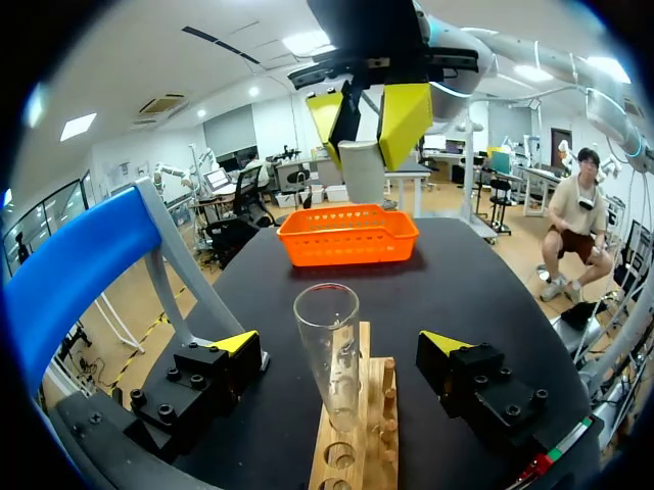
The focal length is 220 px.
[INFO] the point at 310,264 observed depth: 47.7 cm
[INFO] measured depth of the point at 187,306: 156.3 cm
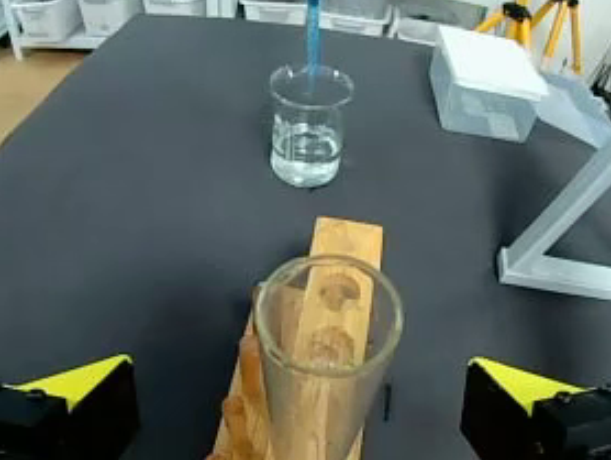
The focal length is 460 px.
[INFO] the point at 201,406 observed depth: 25.3 cm
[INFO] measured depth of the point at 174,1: 172.6 cm
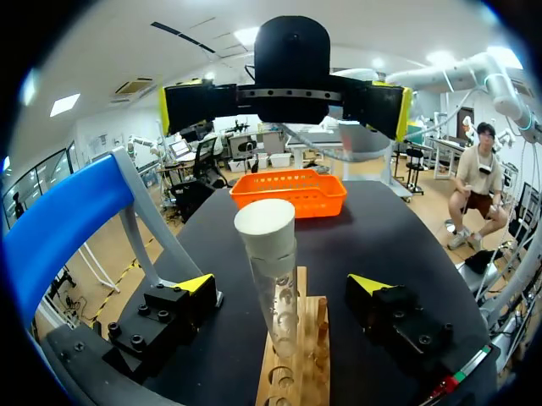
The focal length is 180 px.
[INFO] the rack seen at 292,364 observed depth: 15.5 cm
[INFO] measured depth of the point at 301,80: 11.6 cm
